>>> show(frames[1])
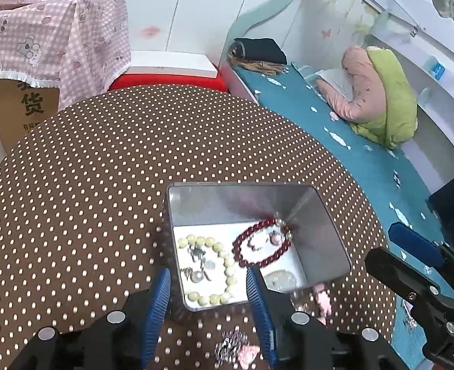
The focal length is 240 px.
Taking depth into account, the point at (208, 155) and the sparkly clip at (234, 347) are 23 cm apart.
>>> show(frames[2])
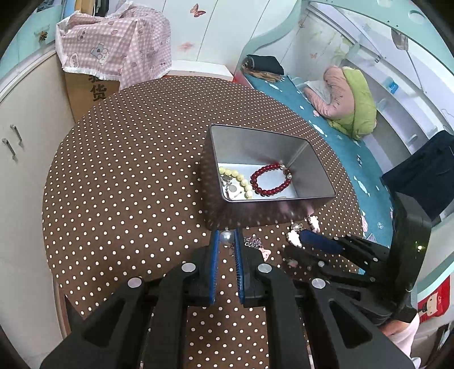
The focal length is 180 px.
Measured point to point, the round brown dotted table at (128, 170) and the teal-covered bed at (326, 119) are 154 cm apart.
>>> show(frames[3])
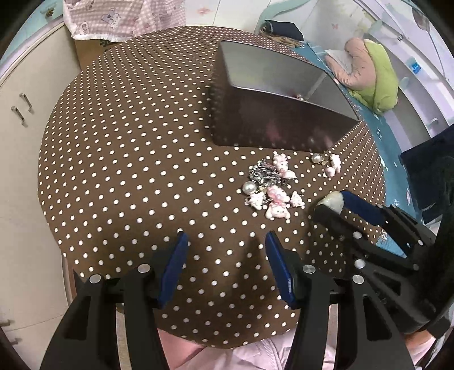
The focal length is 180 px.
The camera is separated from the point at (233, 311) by 11 cm.
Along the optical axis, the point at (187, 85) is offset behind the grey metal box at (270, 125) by 5 cm.
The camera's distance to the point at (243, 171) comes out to 16 cm.
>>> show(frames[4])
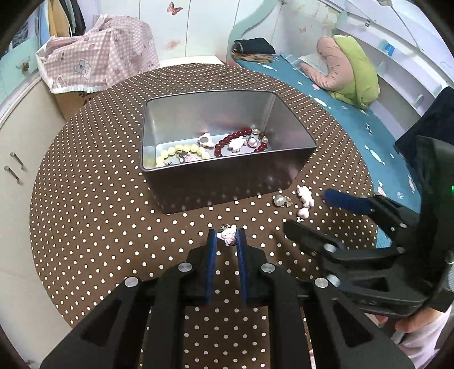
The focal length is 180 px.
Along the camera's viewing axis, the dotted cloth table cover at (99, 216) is 15 cm out.
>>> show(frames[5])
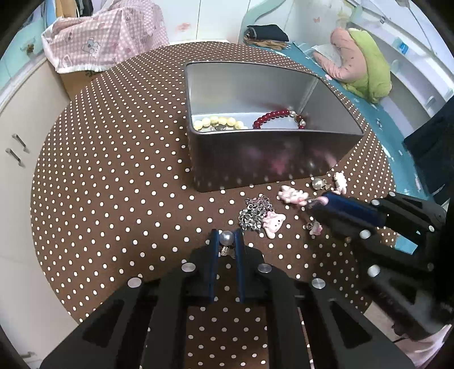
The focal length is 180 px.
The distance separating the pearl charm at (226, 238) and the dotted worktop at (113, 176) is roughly 12 cm.
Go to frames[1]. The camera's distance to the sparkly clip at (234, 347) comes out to 17 cm.
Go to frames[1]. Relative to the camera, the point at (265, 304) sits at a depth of 9 cm.
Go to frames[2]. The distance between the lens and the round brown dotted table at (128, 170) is 20 cm.
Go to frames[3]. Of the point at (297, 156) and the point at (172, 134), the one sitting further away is the point at (297, 156).
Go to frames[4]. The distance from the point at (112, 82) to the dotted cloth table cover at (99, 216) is 79 cm.
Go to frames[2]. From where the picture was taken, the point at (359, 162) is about 106 cm away.
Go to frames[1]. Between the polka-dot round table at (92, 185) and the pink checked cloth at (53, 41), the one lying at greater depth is the pink checked cloth.
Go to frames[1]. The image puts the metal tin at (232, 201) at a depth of 22 cm.
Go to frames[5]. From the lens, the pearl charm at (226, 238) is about 12 cm away.
